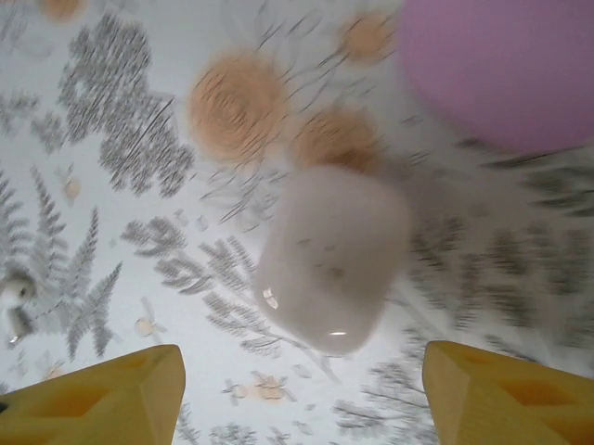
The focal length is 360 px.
Input: Would the floral table cover at 121,120 appear on the left or right if this photo were shown mirrored?
Output: right
Input: After spinning the image a full circle, would the pink earbud at 501,66 lie right or left of centre?
Output: right
